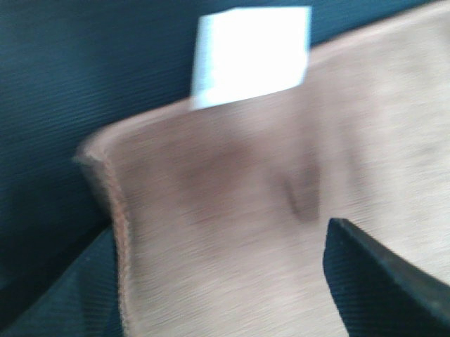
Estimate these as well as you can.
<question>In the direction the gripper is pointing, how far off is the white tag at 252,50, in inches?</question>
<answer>~1.1 inches</answer>
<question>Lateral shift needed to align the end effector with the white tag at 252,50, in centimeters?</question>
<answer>right by 1.1 centimeters</answer>
